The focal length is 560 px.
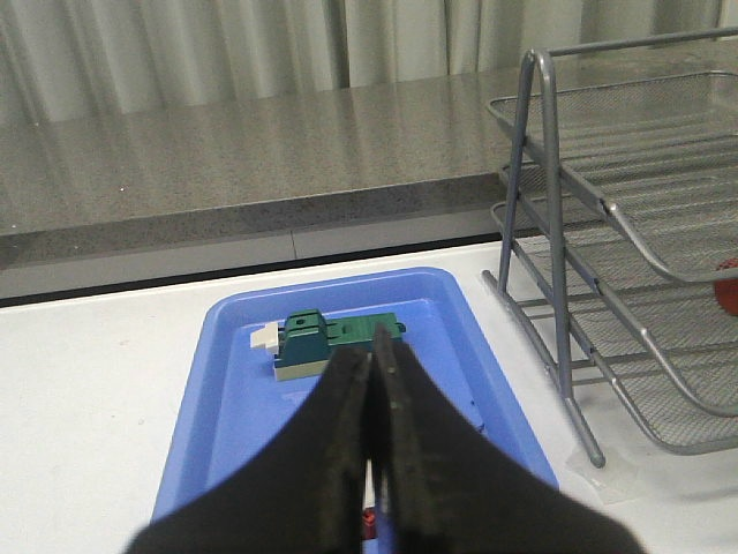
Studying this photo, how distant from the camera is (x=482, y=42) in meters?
1.262

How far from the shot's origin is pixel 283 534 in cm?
5.9

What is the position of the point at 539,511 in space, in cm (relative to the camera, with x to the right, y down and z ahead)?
(1.9, 2.9, 6.3)

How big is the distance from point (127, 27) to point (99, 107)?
0.189m

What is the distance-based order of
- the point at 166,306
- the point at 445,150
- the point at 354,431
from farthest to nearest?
the point at 445,150
the point at 166,306
the point at 354,431

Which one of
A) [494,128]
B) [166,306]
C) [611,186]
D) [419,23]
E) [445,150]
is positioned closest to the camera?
[611,186]

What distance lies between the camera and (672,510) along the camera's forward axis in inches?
14.83

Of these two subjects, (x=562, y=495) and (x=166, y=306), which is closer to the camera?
(x=562, y=495)

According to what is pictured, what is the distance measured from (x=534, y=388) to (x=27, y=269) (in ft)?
1.972

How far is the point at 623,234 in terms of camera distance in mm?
342

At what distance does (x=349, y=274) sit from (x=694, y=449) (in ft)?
1.371

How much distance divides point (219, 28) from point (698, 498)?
117.0 cm

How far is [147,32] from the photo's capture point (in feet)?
3.897

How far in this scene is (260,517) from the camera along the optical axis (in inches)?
2.45

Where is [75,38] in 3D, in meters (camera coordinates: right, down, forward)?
(-0.602, -0.434, 1.166)

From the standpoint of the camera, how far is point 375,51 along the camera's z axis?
124.4 cm

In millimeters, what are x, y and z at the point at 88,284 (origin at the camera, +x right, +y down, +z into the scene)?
(-353, 41, 713)

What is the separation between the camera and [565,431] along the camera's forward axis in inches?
17.45

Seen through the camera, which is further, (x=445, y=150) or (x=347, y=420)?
(x=445, y=150)

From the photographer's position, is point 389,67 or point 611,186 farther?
point 389,67

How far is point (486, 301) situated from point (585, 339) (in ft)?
0.643

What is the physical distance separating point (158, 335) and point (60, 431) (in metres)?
0.142

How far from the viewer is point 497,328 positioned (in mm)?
569
